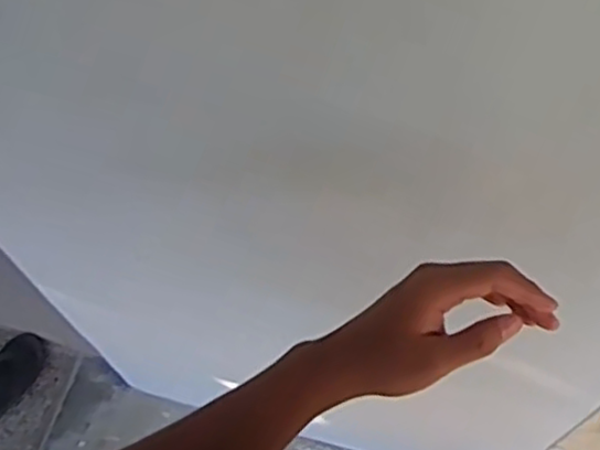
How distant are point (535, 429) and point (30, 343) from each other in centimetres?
112.4

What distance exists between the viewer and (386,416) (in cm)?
170.1

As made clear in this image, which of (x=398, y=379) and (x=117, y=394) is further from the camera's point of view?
(x=117, y=394)

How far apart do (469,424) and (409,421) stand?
0.421 feet

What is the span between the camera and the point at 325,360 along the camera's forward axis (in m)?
0.530

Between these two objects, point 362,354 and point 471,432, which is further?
point 471,432

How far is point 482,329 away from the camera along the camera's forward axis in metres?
0.496

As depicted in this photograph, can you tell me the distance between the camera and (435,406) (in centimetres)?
168.3

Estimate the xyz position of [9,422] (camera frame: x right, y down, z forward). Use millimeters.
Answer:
(-626, 428, 1739)

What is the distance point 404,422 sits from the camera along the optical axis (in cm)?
169.5

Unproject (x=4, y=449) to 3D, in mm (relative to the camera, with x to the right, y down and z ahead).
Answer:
(-632, 482, 1730)

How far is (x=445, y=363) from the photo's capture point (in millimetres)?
496

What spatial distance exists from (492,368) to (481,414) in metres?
0.100

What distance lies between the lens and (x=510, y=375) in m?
1.668

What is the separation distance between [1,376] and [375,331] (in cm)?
146.3

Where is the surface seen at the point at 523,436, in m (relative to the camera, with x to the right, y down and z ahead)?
(0.475, 0.450, 1.642)

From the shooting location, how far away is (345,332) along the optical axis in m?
0.534

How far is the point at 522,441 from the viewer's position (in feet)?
5.381

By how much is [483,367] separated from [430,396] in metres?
0.130

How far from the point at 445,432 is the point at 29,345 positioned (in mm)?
939

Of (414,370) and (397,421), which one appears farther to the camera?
(397,421)
